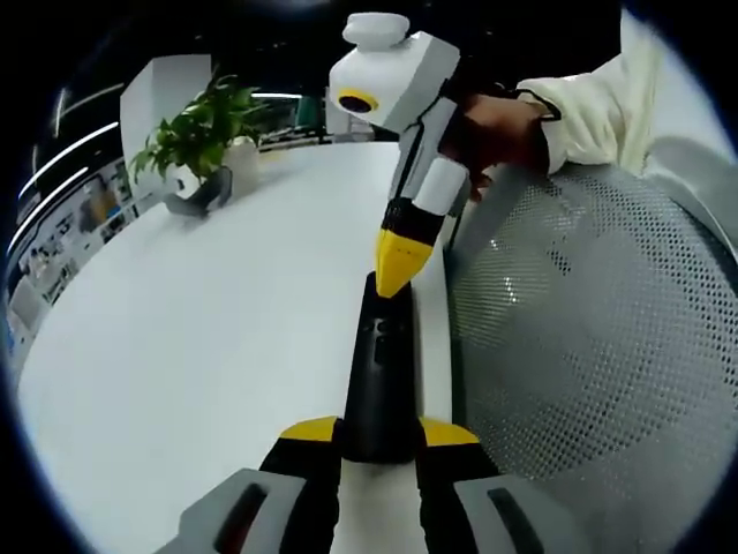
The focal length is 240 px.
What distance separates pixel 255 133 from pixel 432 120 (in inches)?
23.38

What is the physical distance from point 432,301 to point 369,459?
0.423 feet

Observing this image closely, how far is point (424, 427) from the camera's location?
9.1cm

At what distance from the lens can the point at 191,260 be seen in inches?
10.21

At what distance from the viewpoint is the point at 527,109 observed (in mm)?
112

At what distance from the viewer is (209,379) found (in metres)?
0.137

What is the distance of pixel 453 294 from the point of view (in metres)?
0.219

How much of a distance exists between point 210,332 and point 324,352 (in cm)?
10.8

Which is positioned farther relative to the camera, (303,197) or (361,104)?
(303,197)

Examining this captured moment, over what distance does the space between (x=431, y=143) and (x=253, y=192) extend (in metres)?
0.501

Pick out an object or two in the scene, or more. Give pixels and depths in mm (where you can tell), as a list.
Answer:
- potted plant (198, 148): 343 mm
- mesh chair (588, 346)
- white tabletop (208, 312): 187 mm

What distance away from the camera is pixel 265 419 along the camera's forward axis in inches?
4.76

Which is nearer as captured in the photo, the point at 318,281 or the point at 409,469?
the point at 409,469

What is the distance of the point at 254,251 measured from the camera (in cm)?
26.5

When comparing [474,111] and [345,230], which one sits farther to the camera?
[345,230]

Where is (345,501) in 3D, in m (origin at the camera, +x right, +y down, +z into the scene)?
(-0.017, 0.101, 0.087)

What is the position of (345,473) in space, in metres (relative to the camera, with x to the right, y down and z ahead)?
(-0.018, 0.091, 0.099)

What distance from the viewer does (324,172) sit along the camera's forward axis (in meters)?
0.543
